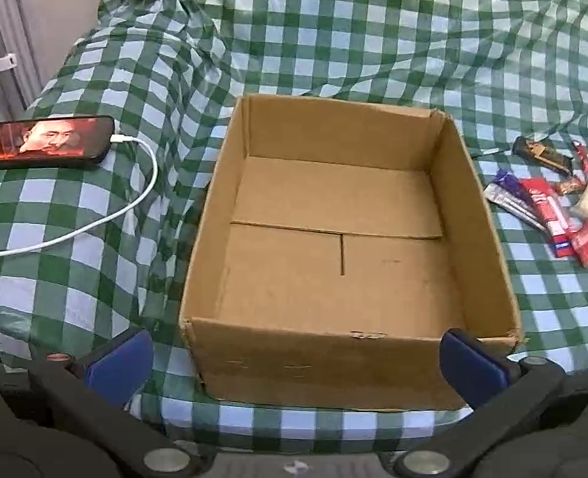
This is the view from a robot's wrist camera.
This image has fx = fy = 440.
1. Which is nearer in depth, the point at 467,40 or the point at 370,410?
The point at 370,410, it seems.
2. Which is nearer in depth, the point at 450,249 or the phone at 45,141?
The phone at 45,141, it seems.
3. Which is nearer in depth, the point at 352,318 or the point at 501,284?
The point at 501,284, it seems.
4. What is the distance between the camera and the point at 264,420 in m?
Looks like 0.408 metres.
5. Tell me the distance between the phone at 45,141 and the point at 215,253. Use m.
Around 0.219 metres.
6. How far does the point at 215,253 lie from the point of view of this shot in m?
Depth: 0.448 metres.
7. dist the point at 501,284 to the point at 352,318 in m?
It's about 0.156 metres.
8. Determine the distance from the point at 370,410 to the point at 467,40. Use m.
Estimated: 0.633 metres.
